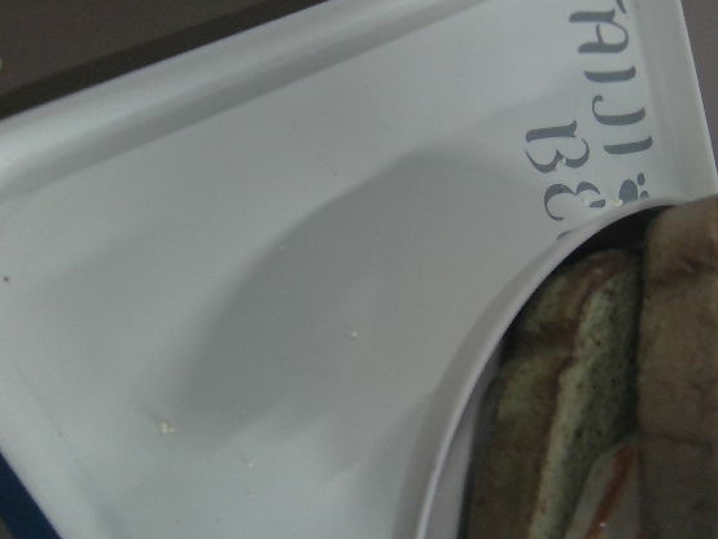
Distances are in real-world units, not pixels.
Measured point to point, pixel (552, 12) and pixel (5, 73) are 17 cm apart.
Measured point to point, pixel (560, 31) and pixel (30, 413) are 21 cm apart.
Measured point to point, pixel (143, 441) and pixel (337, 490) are 6 cm apart.
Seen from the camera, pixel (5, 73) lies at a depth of 14 cm.
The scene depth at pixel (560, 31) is 22 cm.
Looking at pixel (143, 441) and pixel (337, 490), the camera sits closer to pixel (143, 441).
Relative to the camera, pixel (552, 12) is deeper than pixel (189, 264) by 6 cm.
